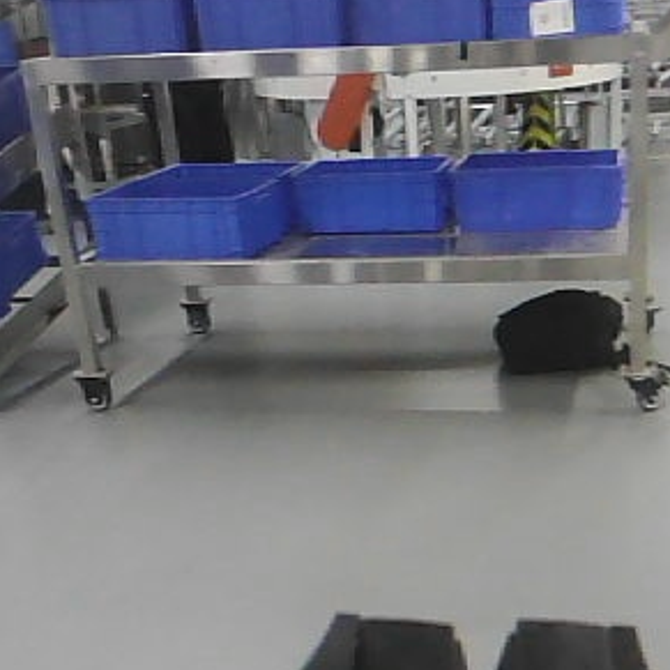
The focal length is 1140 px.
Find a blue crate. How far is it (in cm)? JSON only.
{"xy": [180, 212], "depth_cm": 282.5}
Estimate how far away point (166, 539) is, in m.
2.23
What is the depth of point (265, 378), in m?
3.09
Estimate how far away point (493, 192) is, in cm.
299.8
